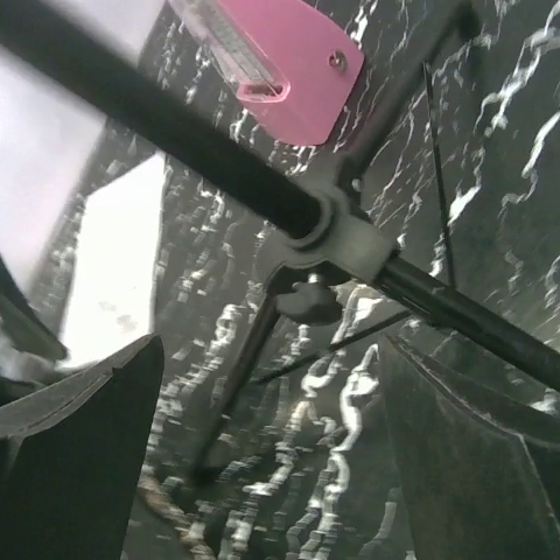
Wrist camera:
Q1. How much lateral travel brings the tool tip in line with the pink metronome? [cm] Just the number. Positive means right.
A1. 1.3

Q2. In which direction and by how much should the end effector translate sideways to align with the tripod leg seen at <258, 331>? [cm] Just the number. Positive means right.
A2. -0.7

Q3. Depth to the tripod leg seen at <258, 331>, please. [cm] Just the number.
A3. 24.6

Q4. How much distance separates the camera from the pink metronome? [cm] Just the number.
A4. 41.1

